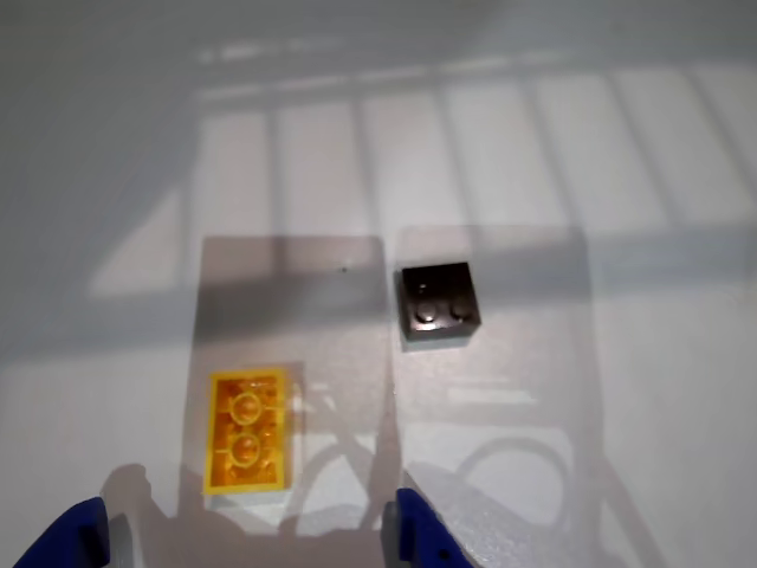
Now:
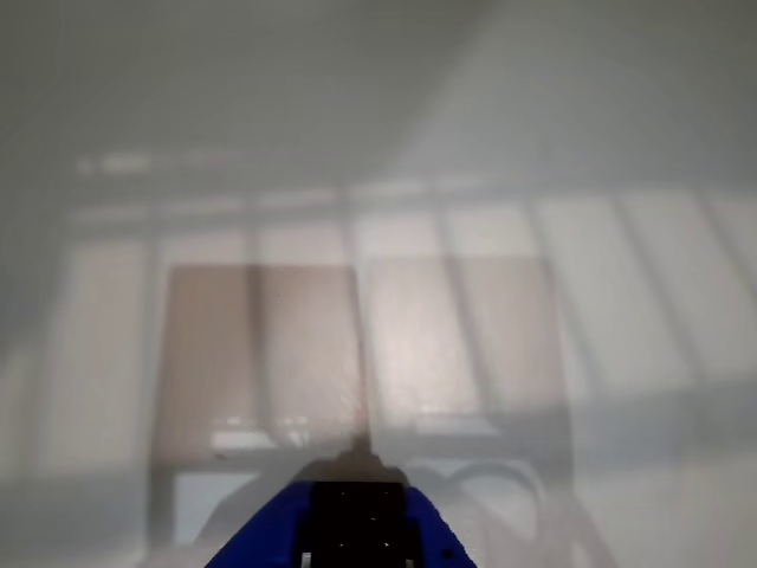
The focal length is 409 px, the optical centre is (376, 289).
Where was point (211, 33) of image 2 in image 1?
out of view
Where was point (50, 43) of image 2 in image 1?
out of view
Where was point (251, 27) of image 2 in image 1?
out of view
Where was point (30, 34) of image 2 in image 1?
out of view
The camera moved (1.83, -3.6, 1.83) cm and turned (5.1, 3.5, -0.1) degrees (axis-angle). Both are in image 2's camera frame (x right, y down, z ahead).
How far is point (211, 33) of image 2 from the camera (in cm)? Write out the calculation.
Match in image 1: out of view, so can't triangulate
Estimated depth ≈ 16.8 cm
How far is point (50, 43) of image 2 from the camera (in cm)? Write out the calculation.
Match in image 1: out of view, so can't triangulate
Estimated depth ≈ 16.7 cm
